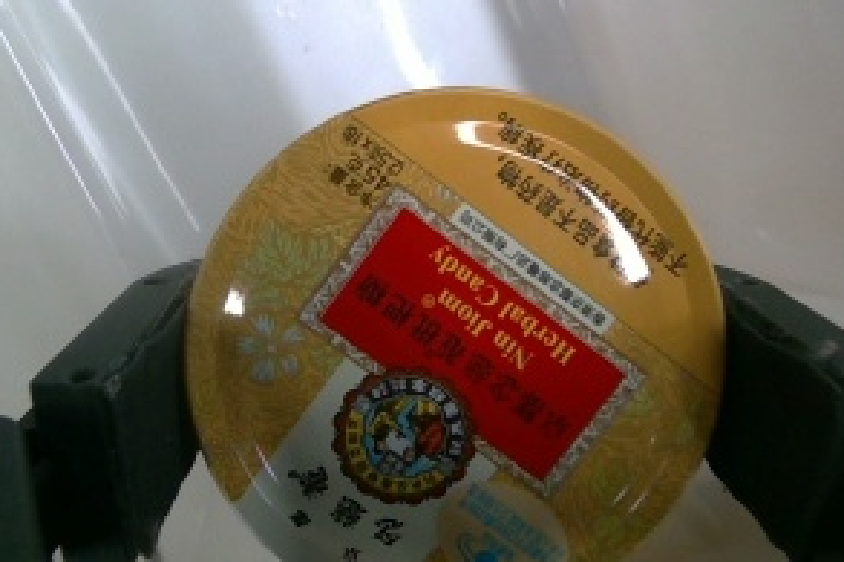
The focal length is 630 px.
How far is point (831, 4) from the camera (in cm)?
19.4
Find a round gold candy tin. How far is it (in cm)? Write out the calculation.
Location: (456, 327)
Endpoints: (188, 348), (721, 348)
Span in the image = 721 - 188 = 533 px
True span ~ 6.7 cm
Distance = focal length * true span / span in the image = 630 * 6.7 / 533 = 7.9 cm
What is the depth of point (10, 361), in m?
0.182
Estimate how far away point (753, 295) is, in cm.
8.3
